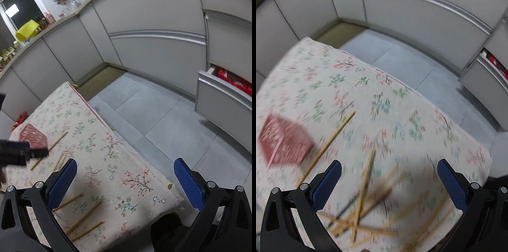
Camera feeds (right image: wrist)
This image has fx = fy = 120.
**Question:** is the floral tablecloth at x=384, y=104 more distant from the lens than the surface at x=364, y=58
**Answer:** No.

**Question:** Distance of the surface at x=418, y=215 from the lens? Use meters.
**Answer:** Approximately 0.195 meters.

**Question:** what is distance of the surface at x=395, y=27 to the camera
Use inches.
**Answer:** The depth is 22.5 inches.

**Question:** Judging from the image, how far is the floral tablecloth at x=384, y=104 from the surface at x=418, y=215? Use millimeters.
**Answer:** Close to 252 millimeters.

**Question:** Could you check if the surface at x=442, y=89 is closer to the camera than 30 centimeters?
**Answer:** No.

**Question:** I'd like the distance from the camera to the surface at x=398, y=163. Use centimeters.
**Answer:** About 22.3 centimeters from the camera.

